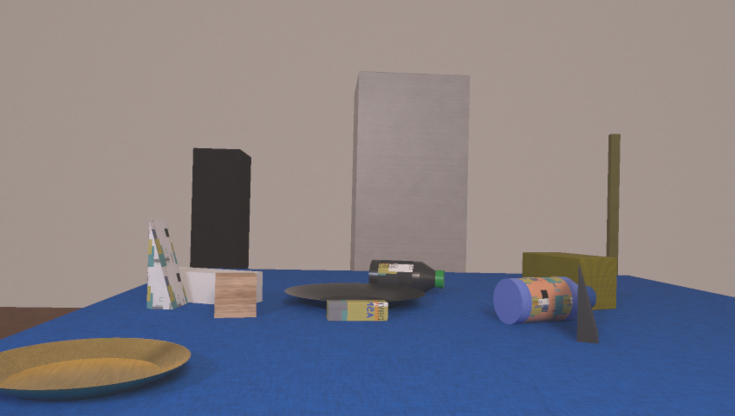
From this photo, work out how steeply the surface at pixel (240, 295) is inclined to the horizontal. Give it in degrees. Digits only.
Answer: 90
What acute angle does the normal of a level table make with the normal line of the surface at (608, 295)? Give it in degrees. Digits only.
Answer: 90
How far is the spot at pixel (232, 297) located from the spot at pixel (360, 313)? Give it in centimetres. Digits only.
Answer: 16
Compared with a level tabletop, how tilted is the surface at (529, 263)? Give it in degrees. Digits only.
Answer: 90
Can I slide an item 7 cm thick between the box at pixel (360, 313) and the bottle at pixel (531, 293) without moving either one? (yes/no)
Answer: yes
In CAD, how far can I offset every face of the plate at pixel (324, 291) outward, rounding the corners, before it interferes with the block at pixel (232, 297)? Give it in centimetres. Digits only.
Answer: 5
